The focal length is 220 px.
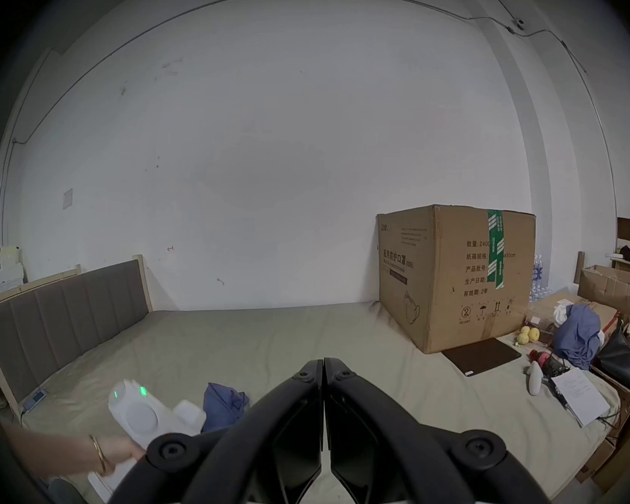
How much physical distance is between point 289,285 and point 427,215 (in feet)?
2.726

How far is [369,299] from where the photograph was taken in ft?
4.030

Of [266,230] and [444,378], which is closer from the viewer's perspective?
[444,378]

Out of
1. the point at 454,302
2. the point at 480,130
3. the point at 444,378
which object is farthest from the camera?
the point at 480,130

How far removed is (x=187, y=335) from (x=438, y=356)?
1.039 m

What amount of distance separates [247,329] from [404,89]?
166.1 centimetres

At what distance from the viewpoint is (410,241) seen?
0.765 m

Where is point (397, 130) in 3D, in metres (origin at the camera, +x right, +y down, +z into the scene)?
(0.478, -0.736, 1.110)

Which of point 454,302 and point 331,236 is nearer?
point 454,302

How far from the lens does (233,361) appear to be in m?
0.659

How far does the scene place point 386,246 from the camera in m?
1.057

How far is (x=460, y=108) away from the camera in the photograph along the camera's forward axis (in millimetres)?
1065

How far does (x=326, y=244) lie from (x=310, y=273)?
0.604 ft

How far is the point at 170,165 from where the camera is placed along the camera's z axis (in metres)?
1.115

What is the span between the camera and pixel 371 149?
1128 millimetres

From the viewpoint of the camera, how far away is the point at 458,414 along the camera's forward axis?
333 mm

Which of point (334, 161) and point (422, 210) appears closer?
point (422, 210)

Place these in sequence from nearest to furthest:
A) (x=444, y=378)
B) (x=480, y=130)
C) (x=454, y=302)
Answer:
1. (x=444, y=378)
2. (x=454, y=302)
3. (x=480, y=130)

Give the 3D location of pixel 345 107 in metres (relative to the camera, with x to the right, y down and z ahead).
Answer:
(0.164, -0.859, 1.096)

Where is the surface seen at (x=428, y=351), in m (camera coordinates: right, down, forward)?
(0.387, 0.339, 0.622)

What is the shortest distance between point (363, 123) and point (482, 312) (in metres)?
1.139

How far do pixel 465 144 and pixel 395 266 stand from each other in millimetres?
1037

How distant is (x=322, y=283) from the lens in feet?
3.969
